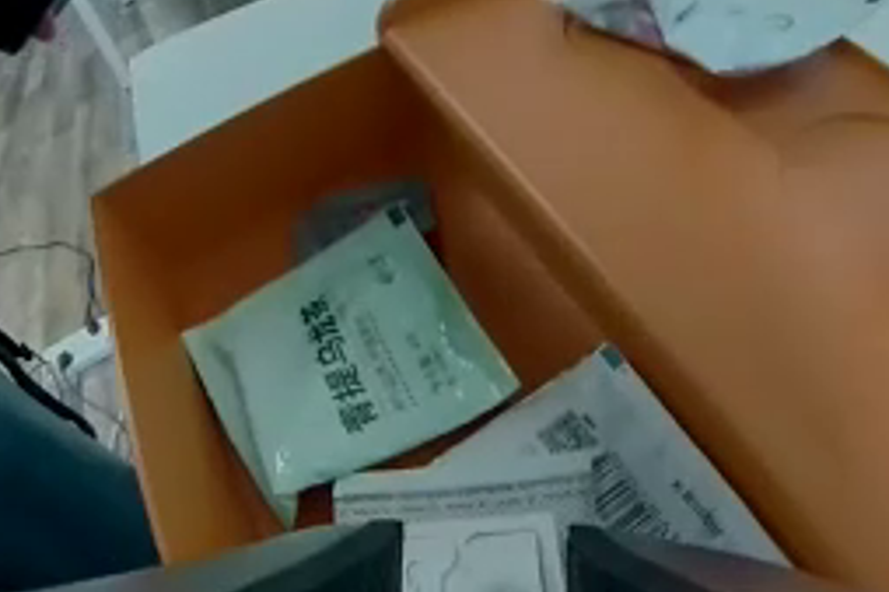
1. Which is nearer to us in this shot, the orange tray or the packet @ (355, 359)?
the orange tray
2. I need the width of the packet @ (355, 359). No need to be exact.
9 cm
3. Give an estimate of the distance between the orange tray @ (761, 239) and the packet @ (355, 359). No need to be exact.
13 cm
